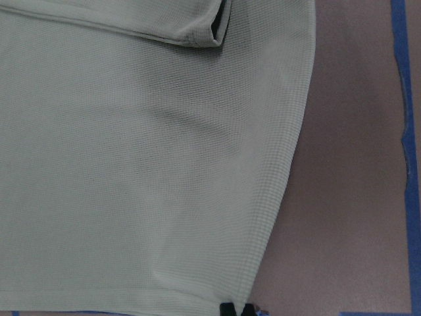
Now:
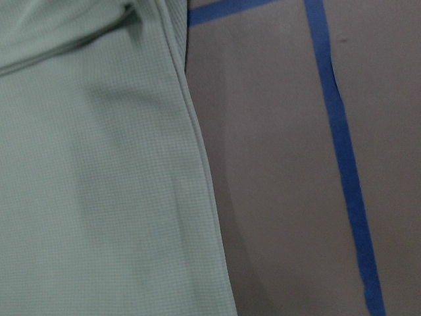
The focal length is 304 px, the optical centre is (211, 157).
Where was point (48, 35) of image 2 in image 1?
out of view
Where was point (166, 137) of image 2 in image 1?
out of view
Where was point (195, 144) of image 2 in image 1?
out of view
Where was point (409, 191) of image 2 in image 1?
out of view
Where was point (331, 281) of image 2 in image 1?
[367, 37]
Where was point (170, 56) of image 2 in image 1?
out of view
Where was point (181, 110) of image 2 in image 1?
out of view
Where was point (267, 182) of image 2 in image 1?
out of view
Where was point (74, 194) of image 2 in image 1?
out of view
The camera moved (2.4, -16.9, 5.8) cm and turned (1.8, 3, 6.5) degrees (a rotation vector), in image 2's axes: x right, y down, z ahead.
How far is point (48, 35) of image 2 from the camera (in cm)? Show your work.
Same point in image 1: out of view, so can't triangulate
Depth by eye ≈ 20.0 cm
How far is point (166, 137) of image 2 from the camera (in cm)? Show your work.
Same point in image 1: out of view, so can't triangulate
Depth by eye ≈ 18.9 cm
